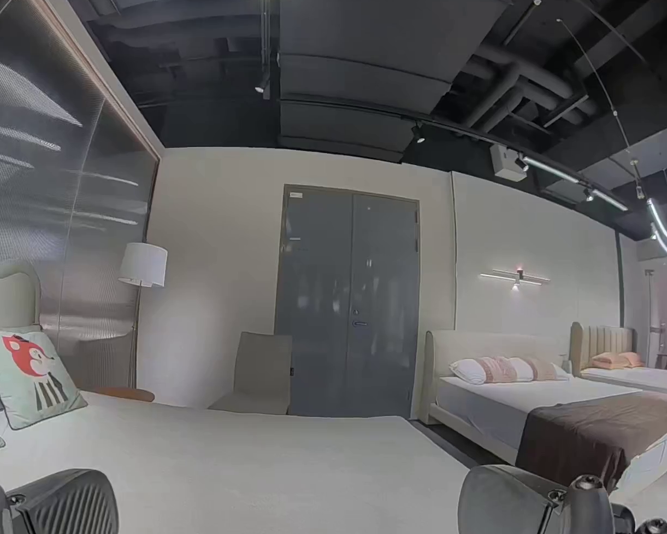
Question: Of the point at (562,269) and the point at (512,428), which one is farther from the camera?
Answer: The point at (562,269).

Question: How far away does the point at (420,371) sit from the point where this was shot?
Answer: About 3.03 metres.

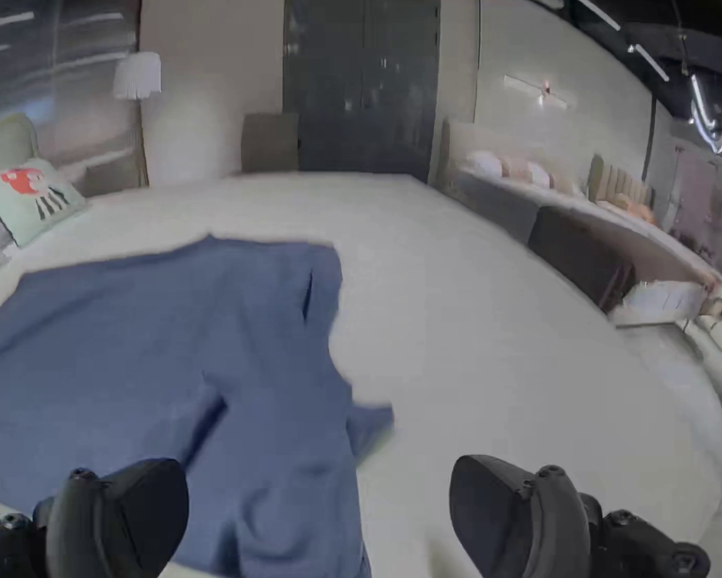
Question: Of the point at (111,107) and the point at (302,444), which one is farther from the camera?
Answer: The point at (111,107).

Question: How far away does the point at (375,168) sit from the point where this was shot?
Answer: About 2.83 metres.

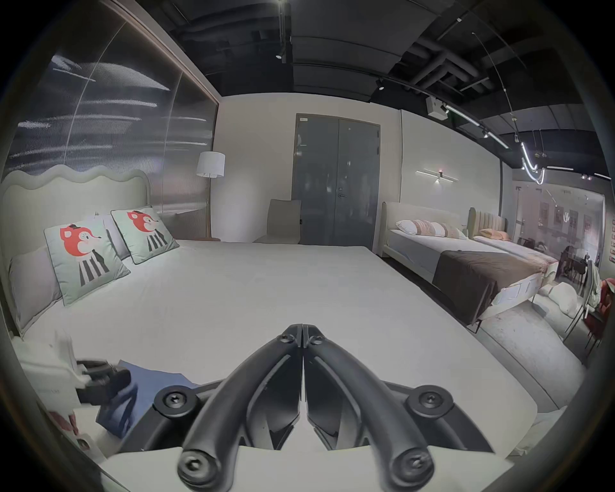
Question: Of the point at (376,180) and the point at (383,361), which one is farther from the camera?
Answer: The point at (376,180).

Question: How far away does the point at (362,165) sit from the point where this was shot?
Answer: About 2.77 metres.

